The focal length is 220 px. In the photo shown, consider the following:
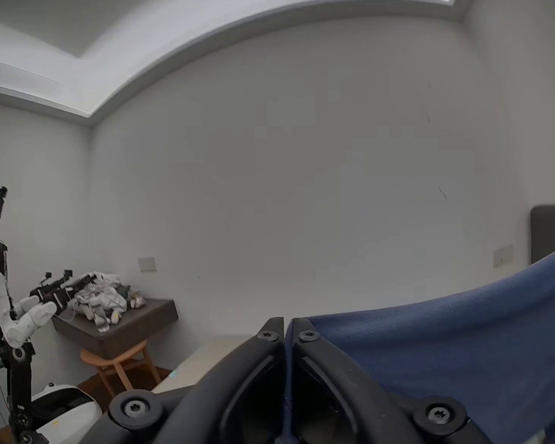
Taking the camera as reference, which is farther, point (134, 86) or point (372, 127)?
point (134, 86)

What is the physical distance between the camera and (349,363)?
66mm

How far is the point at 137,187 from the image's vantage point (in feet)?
4.30

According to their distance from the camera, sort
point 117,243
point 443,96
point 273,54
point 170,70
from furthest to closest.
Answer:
point 117,243 > point 170,70 > point 273,54 > point 443,96

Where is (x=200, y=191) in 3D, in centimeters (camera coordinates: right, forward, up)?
(-43.5, 117.2, 17.2)

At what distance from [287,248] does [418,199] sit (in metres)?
0.68

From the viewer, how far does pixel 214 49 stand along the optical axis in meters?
1.13

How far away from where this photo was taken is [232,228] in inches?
44.33

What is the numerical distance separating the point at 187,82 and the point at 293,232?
4.005 feet

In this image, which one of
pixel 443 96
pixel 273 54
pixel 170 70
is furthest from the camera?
pixel 170 70

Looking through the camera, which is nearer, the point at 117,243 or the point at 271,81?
the point at 271,81

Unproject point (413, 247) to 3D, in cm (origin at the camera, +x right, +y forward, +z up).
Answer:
(64.6, 89.9, -12.2)

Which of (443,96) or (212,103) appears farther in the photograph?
(212,103)

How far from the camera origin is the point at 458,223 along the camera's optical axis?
830mm

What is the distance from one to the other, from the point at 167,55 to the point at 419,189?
1763 millimetres

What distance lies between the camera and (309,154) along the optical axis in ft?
3.33

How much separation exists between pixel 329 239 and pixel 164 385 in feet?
3.36

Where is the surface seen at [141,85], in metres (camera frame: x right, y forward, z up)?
(-1.079, 1.279, 1.062)

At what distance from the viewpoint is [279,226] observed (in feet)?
3.48

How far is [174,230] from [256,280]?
585 millimetres

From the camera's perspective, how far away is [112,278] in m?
1.16

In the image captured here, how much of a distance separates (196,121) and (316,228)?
0.94 m

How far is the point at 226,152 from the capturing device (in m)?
1.13
